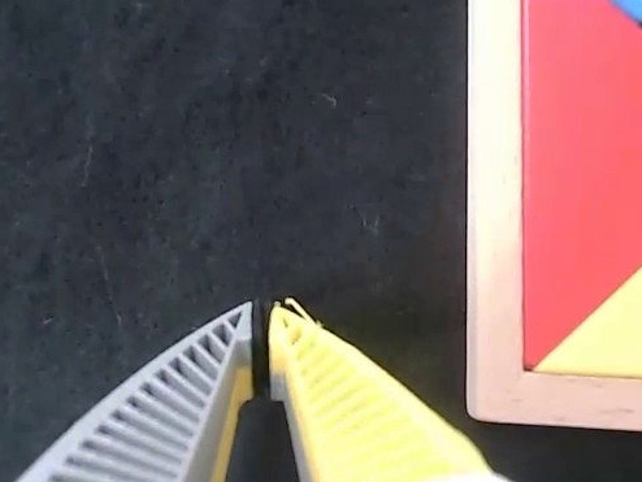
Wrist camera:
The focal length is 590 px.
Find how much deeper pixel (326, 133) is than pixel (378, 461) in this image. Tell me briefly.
5.4 cm farther.
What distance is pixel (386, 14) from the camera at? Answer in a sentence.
I'd estimate 13.9 cm.
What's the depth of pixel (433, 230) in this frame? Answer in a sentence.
It's 13.7 cm away.
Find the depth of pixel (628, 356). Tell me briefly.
12.8 cm, roughly.
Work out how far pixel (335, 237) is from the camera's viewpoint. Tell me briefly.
Roughly 13.8 cm from the viewpoint.
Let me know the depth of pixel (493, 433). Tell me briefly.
13.4 cm.
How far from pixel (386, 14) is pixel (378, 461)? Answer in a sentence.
I'd say 10.1 cm.
